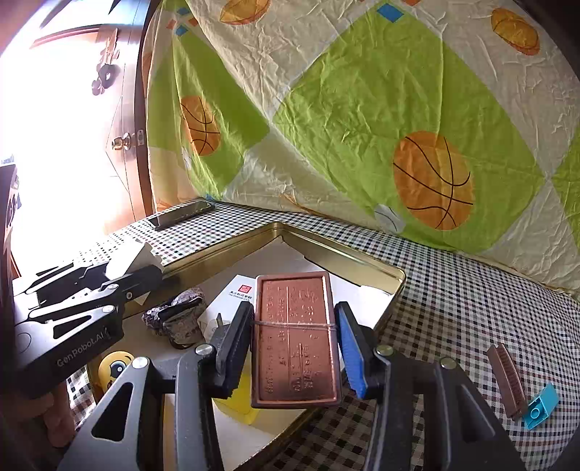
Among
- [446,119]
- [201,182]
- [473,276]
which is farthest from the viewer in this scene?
[201,182]

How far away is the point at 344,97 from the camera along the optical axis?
11.70 inches

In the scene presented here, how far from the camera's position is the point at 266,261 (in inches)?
11.58

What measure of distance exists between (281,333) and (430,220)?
1.112 feet

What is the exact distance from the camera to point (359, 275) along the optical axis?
0.258 m

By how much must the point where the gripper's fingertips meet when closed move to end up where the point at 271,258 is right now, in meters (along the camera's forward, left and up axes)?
(0.170, 0.029, 0.025)

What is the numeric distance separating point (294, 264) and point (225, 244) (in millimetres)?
94

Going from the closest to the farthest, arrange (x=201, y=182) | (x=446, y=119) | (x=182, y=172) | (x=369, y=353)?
(x=369, y=353)
(x=446, y=119)
(x=201, y=182)
(x=182, y=172)

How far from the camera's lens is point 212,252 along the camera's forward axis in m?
0.255

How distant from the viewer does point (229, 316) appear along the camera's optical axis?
7.16 inches

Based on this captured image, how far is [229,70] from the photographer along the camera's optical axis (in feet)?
1.169

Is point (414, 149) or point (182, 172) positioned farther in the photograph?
point (182, 172)

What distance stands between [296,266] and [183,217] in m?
0.298

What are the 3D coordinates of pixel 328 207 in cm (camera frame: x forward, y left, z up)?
(43.6, -7.2, 8.3)

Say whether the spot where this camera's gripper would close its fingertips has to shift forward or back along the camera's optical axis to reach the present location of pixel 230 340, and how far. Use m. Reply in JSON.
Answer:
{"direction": "back", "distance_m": 0.047}

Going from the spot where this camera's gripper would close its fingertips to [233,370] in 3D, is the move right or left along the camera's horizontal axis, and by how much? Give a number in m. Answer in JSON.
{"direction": "left", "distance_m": 0.023}

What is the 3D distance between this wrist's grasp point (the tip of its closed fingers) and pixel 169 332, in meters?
0.118

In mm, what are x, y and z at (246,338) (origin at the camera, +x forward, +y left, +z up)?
(96, 21, -41)

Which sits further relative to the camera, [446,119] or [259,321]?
[446,119]

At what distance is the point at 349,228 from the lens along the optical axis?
0.420 metres

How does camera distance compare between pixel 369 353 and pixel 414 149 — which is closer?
pixel 369 353

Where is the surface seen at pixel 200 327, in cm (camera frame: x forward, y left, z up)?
(17.6, 8.1, -6.8)

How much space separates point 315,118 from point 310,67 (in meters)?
0.100

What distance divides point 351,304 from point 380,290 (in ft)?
0.128

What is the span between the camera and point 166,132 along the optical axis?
1.637ft

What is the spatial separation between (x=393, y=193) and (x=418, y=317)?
8.25 inches

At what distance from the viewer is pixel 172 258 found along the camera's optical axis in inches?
12.24
